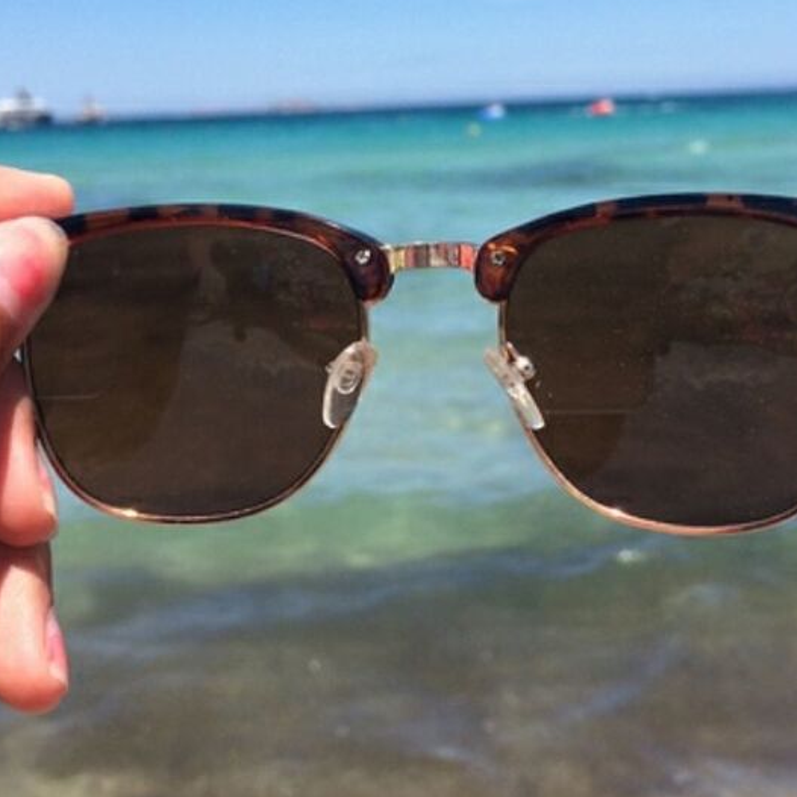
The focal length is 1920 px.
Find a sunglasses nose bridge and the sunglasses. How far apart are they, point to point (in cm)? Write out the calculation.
Sunglasses nose bridge: pixel (429, 255), depth ~ 28.8 cm
Sunglasses: pixel (584, 344), depth ~ 29.6 cm
Difference in the image plane ~ 2.7 cm
Depth difference = 29.6 - 28.8 = 0.8 cm
Straight-line distance = sqrt(difference in the image plane**2 + depth difference**2) = sqrt(2.7**2 + 0.8**2) = 2.8 cm
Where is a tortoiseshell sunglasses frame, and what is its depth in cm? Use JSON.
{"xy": [505, 252], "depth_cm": 28.9}
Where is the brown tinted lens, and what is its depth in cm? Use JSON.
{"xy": [693, 365], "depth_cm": 29.8}
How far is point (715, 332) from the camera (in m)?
0.294
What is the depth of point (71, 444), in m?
0.282
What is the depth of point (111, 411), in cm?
28.3
